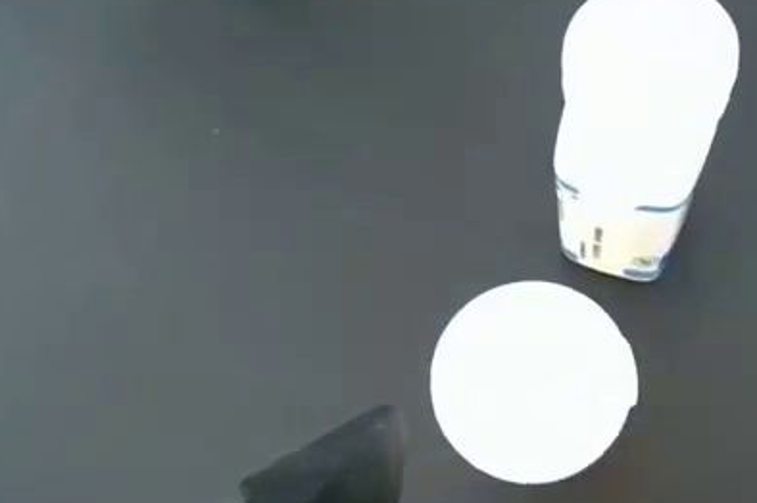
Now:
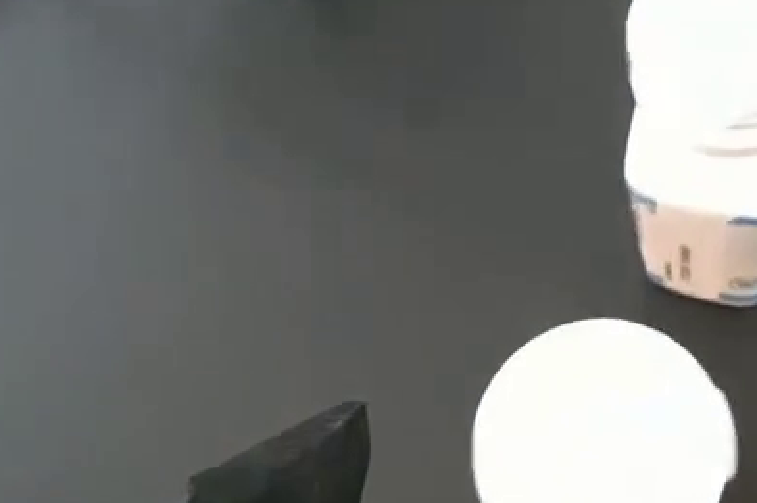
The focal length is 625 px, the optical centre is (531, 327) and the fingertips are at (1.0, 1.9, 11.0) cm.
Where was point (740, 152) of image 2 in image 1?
[648, 149]
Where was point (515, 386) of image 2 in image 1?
[470, 340]
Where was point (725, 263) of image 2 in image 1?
[630, 244]
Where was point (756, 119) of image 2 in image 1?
[661, 128]
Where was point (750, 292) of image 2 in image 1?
[648, 269]
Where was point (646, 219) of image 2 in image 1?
[568, 204]
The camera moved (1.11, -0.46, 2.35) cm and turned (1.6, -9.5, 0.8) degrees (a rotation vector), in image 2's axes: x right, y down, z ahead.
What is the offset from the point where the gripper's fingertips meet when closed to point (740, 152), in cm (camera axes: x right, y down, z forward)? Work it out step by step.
Match in image 1: (648, 149)
Lens distortion: small
Corrected for the turn = (648, 149) rotated by (-1.6, 9.5, -0.8) degrees = (756, 158)
Parallax in x = 756 − 740 = 16 px
Pixels from centre = 756 − 531 = 225 px
Depth = (focal length × move right − pixels from centre × move ahead) / parallax = (625 × 1.11 − 225 × 2.35) / 16 = (693.75 − 528.75) / 16 = 165 / 16 = 10.3 cm
Right of the camera = (x − centre x) × depth / focal length = (740 − 531) × 10.3 / 625 = 3.4 cm
Down from the camera = (y − centre y) × depth / focal length = (152 − 327) × 10.3 / 625 = -2.9 cm
Offset = (right, down, depth) − fingertips = (3.4, -2.9, 10.3) − (1.0, 1.9, 11.0) = (2.4, -4.8, -0.7) cm
Between the fingers? no
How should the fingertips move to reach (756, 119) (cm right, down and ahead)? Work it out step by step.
Match in image 1: (661, 128)
Lens distortion: small
Corrected for the turn = (661, 128) rotated by (-1.6, 9.5, -0.8) degrees = (770, 135)
Parallax in y = 135 − 119 = 16 px
Pixels from centre = 135 − 327 = -192 px
Depth = (focal length × move down − pixels from centre × move ahead) / parallax = (625 × (-0.46) − (-192) × 2.35) / 16 = (-287.5 − (-451.2)) / 16 = 163.7 / 16 = 10.2 cm
Right of the camera = (x − centre x) × depth / focal length = (756 − 531) × 10.2 / 625 = 3.7 cm
Down from the camera = (y − centre y) × depth / focal length = (119 − 327) × 10.2 / 625 = -3.4 cm
Offset = (right, down, depth) − fingertips = (3.7, -3.4, 10.2) − (1.0, 1.9, 11.0) = (2.7, -5.3, -0.8) cm
Between the fingers? no
